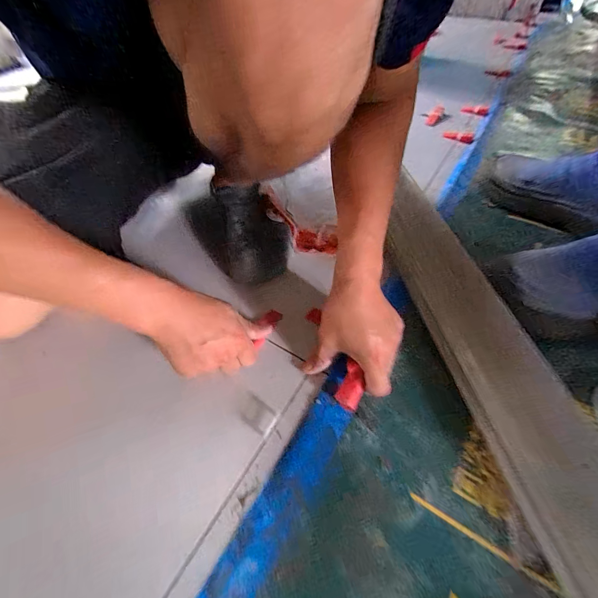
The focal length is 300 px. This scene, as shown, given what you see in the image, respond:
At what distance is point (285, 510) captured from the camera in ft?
0.943

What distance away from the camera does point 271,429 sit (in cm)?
32.9

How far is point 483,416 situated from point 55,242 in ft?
1.438

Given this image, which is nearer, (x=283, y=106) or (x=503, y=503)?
(x=283, y=106)

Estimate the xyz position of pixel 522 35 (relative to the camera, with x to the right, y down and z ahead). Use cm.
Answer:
(77.4, -91.1, 102.5)

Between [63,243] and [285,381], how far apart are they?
0.262m

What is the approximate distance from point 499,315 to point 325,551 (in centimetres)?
30.8

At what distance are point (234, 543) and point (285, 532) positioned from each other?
47 mm

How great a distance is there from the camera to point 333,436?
0.323m

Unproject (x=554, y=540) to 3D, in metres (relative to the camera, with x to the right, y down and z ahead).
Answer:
(0.216, 0.204, 0.250)

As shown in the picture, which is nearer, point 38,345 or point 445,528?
point 445,528

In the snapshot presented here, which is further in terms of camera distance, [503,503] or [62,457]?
[62,457]

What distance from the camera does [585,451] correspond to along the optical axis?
10.27 inches

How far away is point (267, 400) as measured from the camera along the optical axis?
0.349 m

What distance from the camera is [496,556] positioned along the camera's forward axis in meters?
0.260

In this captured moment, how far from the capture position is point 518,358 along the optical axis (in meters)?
0.321

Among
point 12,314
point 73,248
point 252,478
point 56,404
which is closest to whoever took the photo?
point 73,248

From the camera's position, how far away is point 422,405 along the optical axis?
1.133ft

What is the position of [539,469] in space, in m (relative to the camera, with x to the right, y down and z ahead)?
(0.220, 0.156, 0.271)

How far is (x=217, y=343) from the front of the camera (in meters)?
0.318

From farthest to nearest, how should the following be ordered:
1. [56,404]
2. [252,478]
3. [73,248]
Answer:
[56,404] → [252,478] → [73,248]

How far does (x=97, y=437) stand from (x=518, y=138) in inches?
40.22

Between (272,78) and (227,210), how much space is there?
1.062 ft
